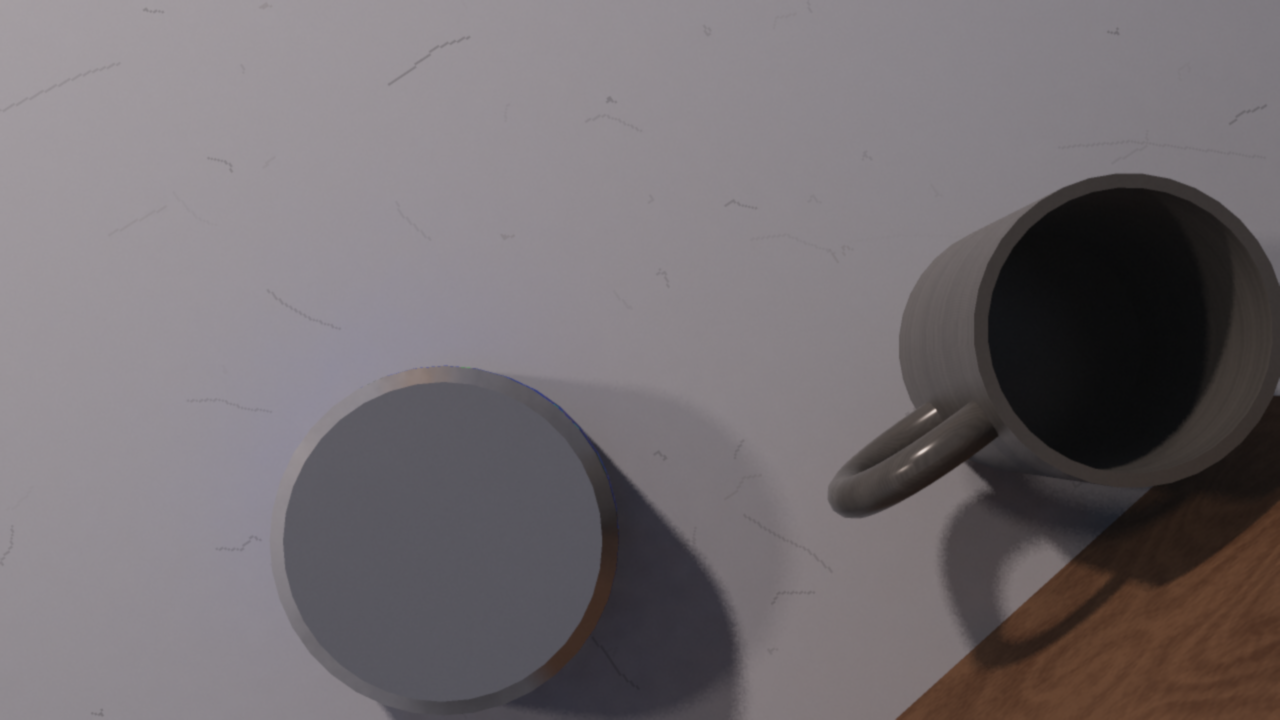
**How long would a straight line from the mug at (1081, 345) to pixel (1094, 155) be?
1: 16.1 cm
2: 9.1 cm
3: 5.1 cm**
3

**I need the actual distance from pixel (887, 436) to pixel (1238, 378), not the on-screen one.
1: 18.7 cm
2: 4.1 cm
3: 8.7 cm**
3

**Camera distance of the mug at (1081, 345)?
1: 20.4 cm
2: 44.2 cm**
2

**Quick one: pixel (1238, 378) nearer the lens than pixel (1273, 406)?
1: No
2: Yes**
2

